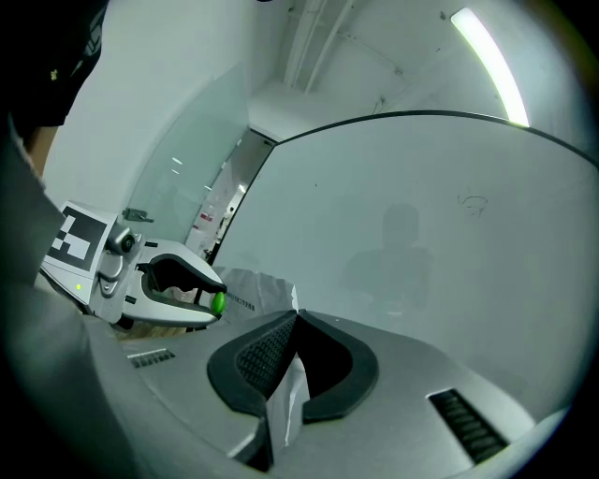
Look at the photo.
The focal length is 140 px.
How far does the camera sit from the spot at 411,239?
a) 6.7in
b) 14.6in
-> a
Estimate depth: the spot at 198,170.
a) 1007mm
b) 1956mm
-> a
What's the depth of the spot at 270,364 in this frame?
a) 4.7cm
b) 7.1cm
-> b
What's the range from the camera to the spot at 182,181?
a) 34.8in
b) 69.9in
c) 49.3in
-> a
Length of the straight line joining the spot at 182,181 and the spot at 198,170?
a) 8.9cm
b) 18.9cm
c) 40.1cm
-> b
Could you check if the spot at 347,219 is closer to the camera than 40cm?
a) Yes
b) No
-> a
